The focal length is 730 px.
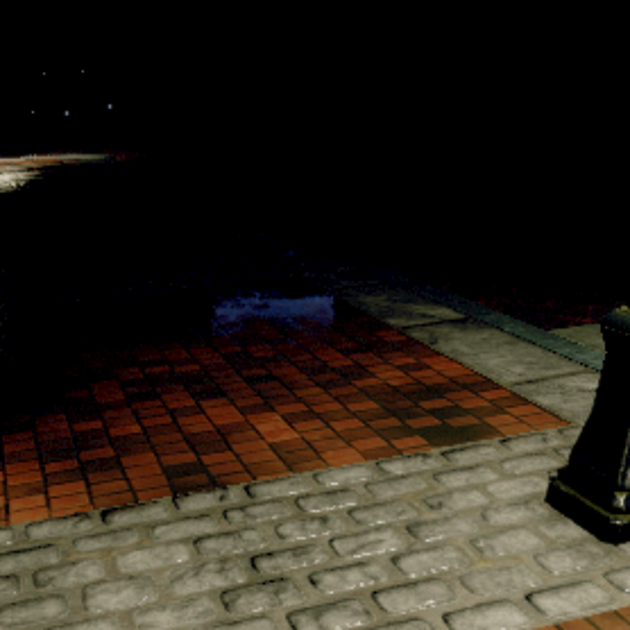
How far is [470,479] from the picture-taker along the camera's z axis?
3.49 metres

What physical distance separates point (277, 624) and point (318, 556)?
0.45 metres

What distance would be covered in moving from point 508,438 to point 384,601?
1.57 m

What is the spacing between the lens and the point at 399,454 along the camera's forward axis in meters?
3.76

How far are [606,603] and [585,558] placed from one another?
10.9 inches

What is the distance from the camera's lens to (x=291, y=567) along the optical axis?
2.74m

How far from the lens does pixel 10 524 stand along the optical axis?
9.72 feet

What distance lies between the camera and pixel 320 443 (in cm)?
385

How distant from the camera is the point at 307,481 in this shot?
3408 mm

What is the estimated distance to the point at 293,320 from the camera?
5991 millimetres

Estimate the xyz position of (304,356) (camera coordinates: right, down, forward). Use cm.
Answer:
(-10, 32, 514)

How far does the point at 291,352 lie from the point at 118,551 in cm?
262

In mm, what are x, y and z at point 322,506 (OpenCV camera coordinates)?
(29, 865, 3196)

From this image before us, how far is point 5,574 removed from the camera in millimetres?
2583

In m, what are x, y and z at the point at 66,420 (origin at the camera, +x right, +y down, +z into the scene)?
(-1.46, 0.62, 4.06)

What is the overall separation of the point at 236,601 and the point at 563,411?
242 cm

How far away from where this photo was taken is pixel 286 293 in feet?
22.3
